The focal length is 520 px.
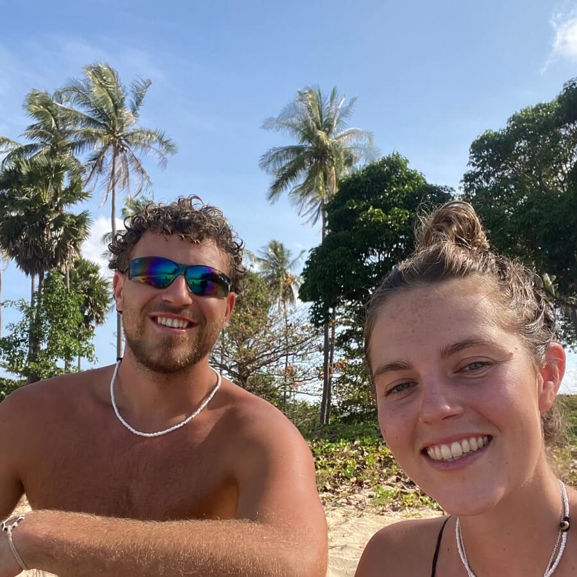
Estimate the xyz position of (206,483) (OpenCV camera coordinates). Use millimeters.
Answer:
(-347, 825, 2184)

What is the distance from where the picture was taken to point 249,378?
1678 cm

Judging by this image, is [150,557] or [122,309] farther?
[122,309]

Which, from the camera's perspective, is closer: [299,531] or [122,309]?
[299,531]

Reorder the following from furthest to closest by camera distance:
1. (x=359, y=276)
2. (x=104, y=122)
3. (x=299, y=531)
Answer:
(x=104, y=122), (x=359, y=276), (x=299, y=531)

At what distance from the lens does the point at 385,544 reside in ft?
6.19

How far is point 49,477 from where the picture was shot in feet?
7.56

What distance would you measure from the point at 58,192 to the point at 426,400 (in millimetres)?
26341

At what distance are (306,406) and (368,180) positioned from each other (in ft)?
27.4

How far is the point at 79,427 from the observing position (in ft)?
7.81

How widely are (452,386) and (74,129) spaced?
2840 centimetres

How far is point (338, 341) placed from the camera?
18.3 meters

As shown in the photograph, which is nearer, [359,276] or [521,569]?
[521,569]

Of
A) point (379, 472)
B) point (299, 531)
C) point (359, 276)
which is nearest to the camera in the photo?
point (299, 531)

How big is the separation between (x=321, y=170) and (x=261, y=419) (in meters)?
22.9

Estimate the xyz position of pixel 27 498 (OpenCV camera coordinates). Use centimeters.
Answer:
(-121, 97, 239)

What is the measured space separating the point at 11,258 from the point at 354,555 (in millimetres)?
24884

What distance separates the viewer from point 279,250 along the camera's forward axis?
43.2 meters

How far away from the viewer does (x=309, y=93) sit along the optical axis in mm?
25031

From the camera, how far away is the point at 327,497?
6.78 m

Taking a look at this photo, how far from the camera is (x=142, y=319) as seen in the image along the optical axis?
2.48 meters

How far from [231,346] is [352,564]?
12750 mm

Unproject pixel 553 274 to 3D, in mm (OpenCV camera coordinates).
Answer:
(8677, -472, 16859)
